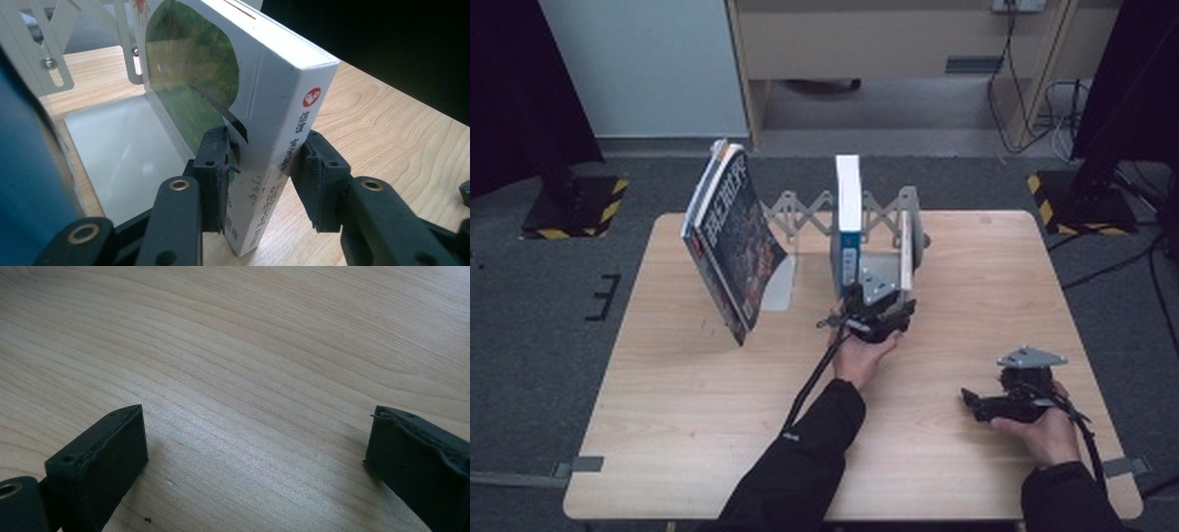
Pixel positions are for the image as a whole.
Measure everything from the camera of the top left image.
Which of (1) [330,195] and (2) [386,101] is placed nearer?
(1) [330,195]

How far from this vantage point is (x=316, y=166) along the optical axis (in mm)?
75

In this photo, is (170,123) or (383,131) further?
(383,131)

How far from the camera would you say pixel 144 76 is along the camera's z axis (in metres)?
0.225

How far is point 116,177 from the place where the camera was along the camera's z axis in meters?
0.174

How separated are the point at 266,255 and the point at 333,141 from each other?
0.133 meters

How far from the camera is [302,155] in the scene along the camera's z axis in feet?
0.278

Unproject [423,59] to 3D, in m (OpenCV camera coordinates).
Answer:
(0.370, -0.146, 0.471)

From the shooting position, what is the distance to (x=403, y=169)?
22.0 cm

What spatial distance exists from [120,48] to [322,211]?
12.93 inches

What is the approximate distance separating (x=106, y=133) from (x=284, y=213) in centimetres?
15.8

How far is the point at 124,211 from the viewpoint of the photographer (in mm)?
157

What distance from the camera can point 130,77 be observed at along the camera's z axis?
0.231 metres

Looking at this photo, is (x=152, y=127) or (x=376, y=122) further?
(x=376, y=122)

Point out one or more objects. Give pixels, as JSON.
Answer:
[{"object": "blue book", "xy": [27, 166]}, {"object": "white book", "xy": [277, 111]}]

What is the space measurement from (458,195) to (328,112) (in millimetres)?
133

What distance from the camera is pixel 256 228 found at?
113 millimetres

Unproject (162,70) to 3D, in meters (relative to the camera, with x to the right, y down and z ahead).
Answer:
(-0.053, -0.045, 0.174)
